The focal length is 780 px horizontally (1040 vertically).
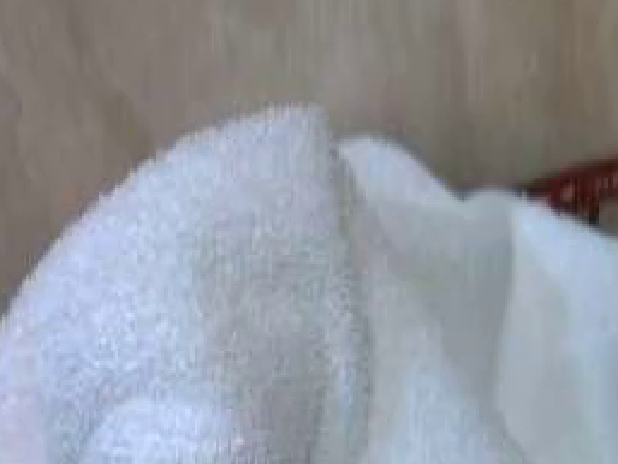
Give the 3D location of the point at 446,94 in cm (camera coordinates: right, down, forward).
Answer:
(7.1, -5.5, 45.0)

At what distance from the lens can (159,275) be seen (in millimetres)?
183

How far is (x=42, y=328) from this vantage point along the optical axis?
189mm

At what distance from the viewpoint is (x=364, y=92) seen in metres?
0.44

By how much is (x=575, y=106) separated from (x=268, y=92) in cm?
17.6

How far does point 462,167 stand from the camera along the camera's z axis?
477 millimetres

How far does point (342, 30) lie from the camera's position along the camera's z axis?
1.360ft

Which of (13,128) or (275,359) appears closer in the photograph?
(275,359)

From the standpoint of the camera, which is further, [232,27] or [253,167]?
[232,27]

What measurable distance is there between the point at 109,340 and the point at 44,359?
0.02 metres

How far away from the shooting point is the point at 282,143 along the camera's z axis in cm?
21.0

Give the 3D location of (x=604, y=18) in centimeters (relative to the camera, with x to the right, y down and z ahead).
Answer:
(14.9, -8.2, 45.0)

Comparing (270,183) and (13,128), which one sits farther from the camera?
(13,128)

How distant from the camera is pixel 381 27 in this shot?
1.376ft

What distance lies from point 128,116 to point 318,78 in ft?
0.33

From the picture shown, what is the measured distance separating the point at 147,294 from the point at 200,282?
0.042ft

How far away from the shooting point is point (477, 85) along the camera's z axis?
45.2 cm

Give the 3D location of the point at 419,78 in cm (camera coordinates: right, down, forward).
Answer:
(5.6, -6.1, 44.0)

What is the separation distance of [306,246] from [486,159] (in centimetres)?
30.0

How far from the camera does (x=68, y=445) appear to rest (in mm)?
183

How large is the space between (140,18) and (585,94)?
0.818 feet
